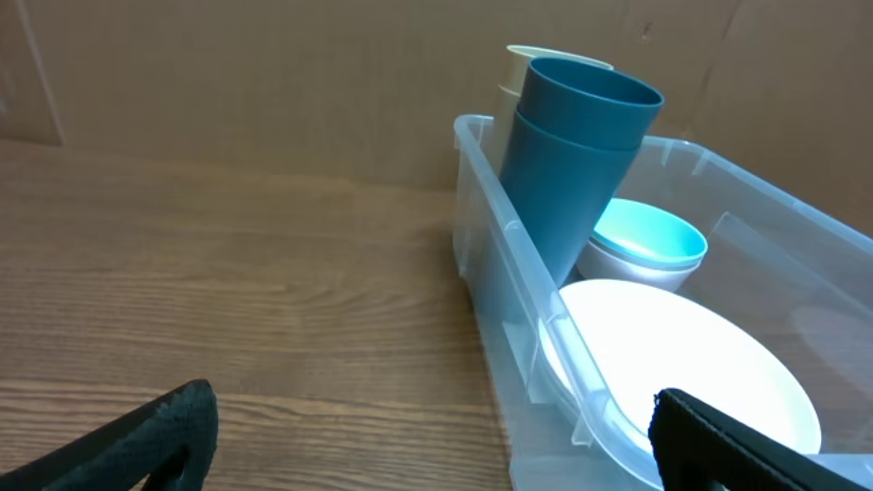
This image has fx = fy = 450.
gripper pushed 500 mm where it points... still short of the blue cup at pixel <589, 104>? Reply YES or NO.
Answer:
NO
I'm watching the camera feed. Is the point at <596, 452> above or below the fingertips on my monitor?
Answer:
below
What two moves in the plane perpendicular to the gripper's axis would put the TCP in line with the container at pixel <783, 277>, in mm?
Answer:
right: 291 mm, down: 114 mm
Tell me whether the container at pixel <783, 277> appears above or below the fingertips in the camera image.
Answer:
above
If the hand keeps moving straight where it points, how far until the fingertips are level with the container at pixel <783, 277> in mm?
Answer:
251 mm
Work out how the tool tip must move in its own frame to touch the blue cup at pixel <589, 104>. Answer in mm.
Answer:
right: 88 mm, up: 34 mm, forward: 195 mm
